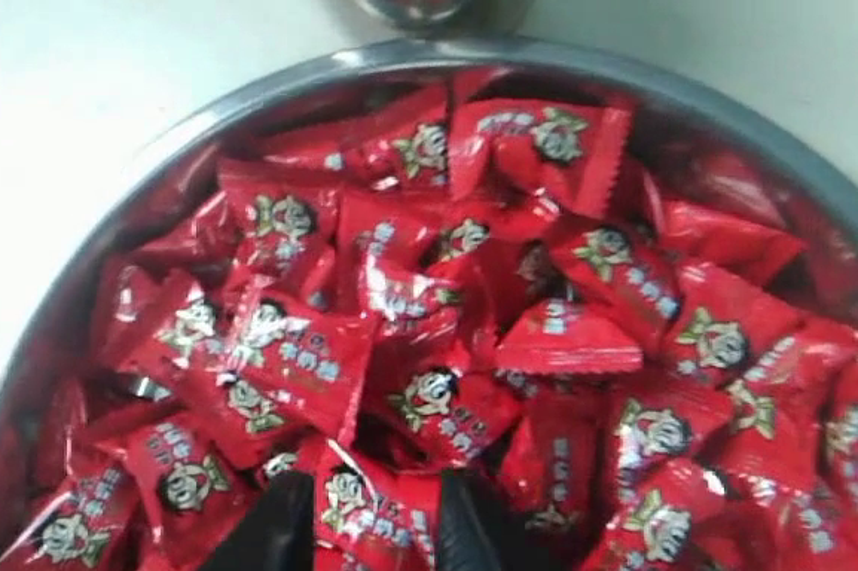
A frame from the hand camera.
[INFO] finger alignment to the steel bowl near <711, 147>: 7.7cm right, 5.1cm up.
[INFO] the steel bowl near <711, 147> along-axis offset from the jaw tips: 6.9cm.
